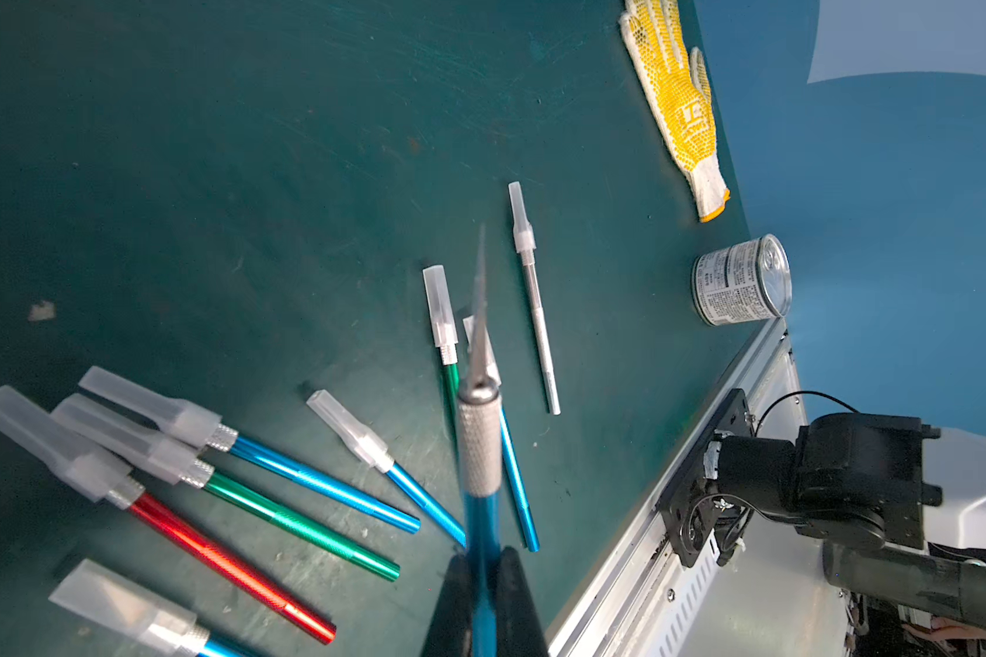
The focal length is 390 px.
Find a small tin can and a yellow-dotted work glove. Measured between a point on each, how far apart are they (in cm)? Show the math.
Small tin can: at (742, 275), depth ≈ 36.2 cm
Yellow-dotted work glove: at (672, 74), depth ≈ 37.8 cm
Gap across the image ≈ 19.3 cm
Depth gap = 37.8 − 36.2 = 1.6 cm
Straight-line distance = √(gap across the image² + depth gap²) = √(19.3² + 1.6²) = 19.4 cm
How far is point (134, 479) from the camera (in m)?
0.13
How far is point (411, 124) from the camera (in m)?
0.21
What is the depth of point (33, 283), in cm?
12.3
